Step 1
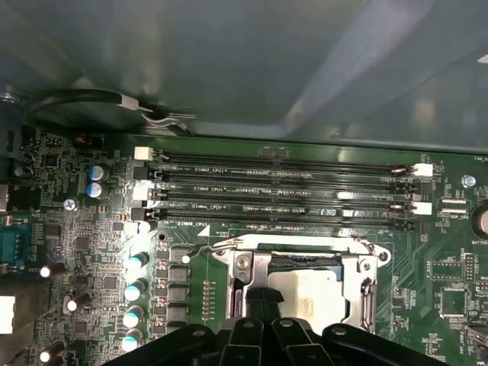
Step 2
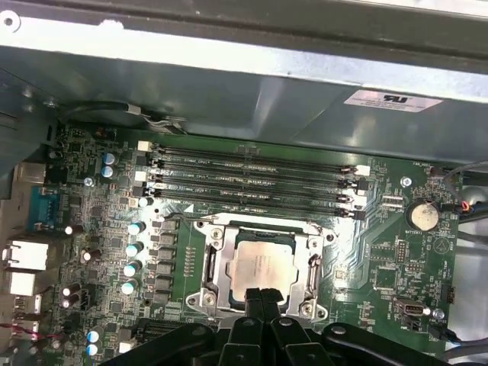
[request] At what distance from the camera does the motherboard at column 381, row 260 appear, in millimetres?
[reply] 221 mm
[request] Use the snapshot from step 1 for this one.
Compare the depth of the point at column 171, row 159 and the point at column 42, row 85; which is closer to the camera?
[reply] the point at column 42, row 85
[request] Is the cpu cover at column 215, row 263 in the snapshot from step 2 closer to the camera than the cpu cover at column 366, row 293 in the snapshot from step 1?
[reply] no
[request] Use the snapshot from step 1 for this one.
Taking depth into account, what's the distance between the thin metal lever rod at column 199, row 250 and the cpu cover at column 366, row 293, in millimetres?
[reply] 95 mm
